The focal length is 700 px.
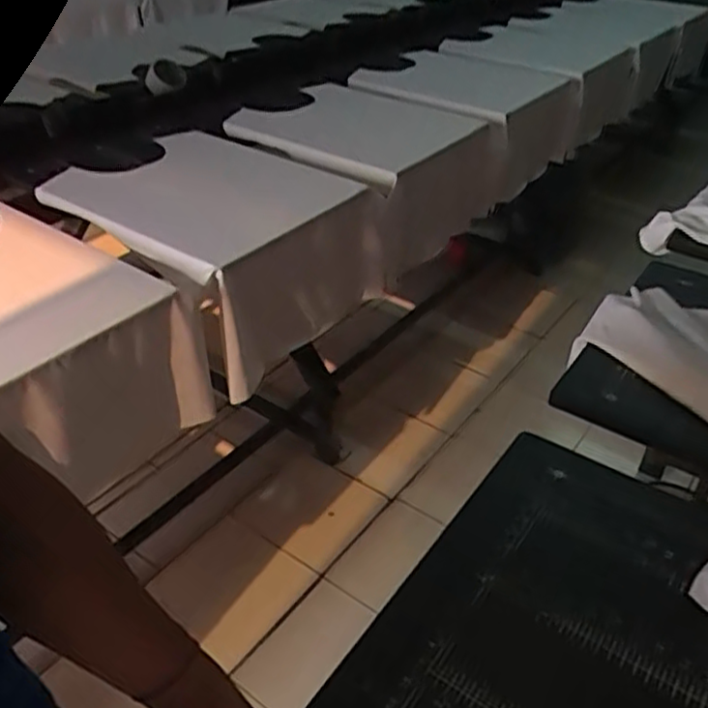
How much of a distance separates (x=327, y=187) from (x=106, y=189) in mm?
459

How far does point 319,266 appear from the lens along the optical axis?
1390 mm

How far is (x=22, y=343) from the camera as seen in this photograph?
1.11 metres

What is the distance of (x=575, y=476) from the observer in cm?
70.9

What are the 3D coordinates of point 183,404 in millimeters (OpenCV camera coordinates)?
(-286, 85, 1175)

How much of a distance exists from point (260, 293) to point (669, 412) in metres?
0.76

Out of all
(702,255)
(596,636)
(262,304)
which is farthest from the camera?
(262,304)

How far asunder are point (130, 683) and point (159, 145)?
1309 mm

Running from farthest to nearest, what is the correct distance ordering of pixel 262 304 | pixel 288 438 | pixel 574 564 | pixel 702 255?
pixel 288 438, pixel 262 304, pixel 702 255, pixel 574 564

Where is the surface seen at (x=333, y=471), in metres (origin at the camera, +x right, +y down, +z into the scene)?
(-0.059, 0.336, 2.002)

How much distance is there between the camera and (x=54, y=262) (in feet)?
3.71

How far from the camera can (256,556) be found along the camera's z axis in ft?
5.85

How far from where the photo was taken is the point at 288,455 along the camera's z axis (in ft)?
6.80

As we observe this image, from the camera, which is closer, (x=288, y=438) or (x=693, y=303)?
(x=693, y=303)

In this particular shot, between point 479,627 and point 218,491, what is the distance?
4.988 ft

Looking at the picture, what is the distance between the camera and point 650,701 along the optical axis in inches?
21.19

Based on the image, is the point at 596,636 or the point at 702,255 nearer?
the point at 596,636

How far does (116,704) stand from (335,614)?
727mm

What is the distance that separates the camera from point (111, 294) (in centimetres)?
109.0

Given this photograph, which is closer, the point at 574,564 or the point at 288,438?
the point at 574,564

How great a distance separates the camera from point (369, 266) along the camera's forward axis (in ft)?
4.77

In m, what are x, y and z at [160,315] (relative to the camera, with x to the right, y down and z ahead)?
(-0.281, -0.055, 1.016)

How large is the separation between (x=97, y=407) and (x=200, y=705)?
639 millimetres
